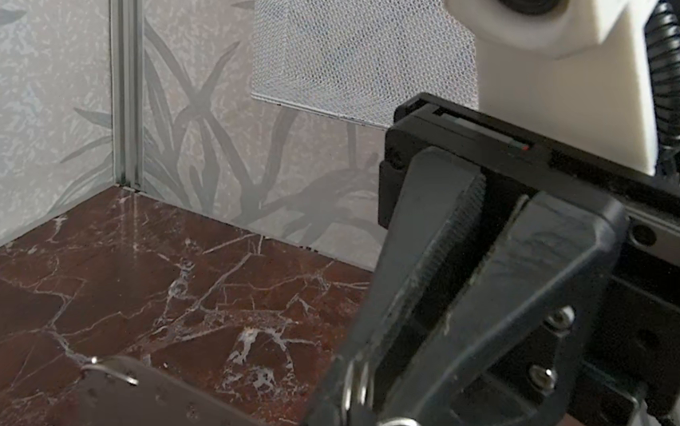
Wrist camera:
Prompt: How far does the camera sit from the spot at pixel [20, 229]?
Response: 69.2 cm

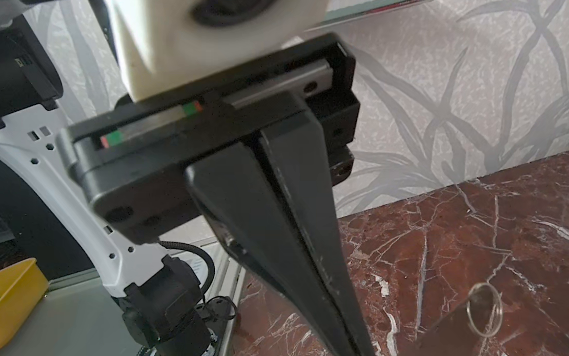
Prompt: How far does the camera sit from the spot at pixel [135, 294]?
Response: 41.6 cm

